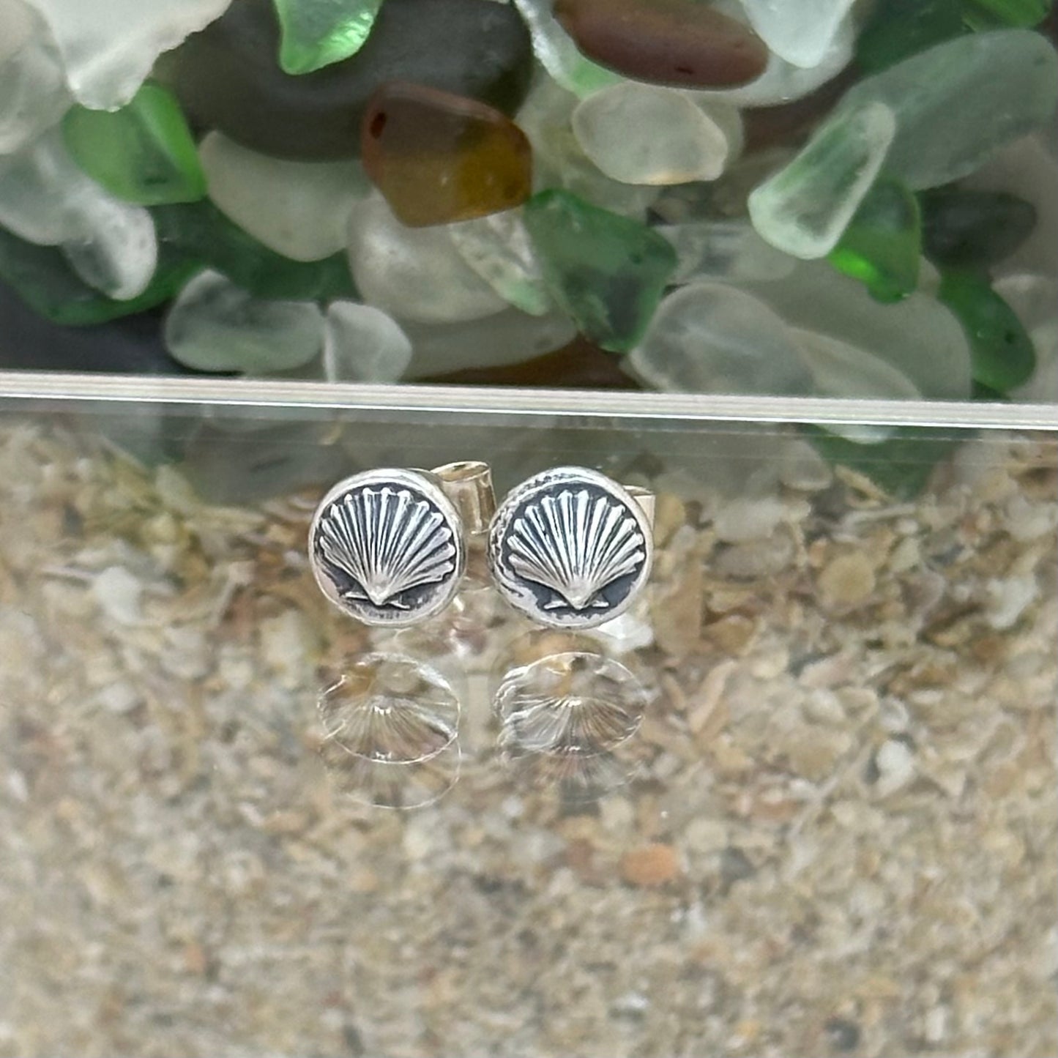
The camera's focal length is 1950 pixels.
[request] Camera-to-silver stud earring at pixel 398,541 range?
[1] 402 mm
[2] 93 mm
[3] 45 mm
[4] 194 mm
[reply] 2
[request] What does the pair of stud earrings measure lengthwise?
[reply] 17 mm
